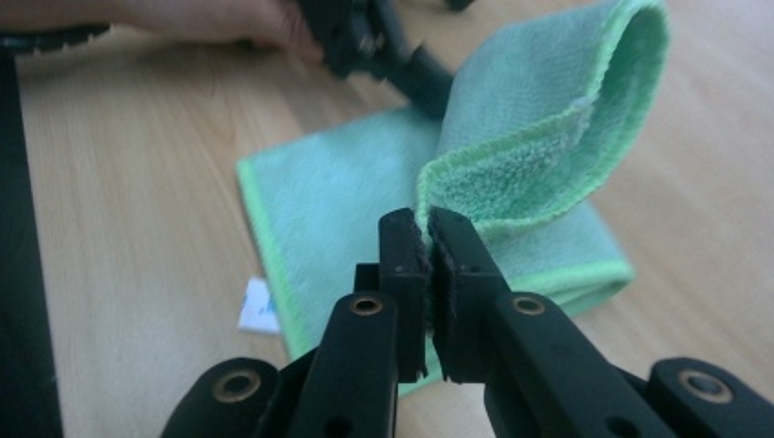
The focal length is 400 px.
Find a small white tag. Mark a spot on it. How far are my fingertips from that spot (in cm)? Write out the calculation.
Where the fingertips would meet: at (417, 249), depth ≈ 11.2 cm
Small white tag: at (260, 307), depth ≈ 16.5 cm
Forward = object depth - fingertip depth = 16.5 - 11.2 = 5.3 cm
Right of the fingertips ≈ -6.1 cm
Down from the fingertips ≈ 2.8 cm
Total distance = sqrt(forward^2 + right^2 + down^2) = sqrt(5.3^2 + (-6.1)^2 + 2.8^2) = 8.6 cm
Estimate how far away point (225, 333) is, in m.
0.161
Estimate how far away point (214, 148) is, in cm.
21.0
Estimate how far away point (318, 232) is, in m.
0.181
